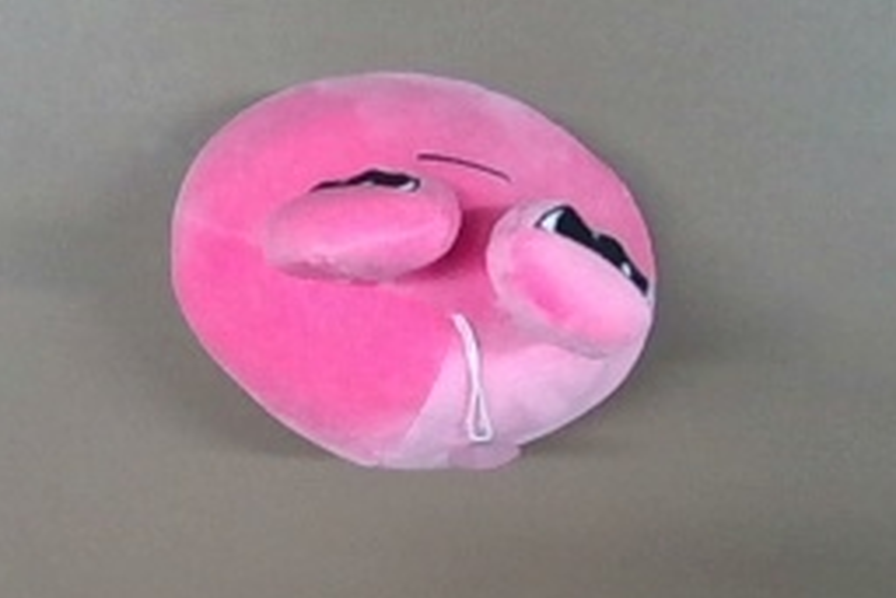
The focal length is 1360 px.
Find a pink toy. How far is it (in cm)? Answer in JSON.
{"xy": [407, 267], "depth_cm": 42.3}
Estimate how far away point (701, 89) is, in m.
0.56
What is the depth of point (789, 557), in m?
0.60
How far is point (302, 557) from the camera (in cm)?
61.4
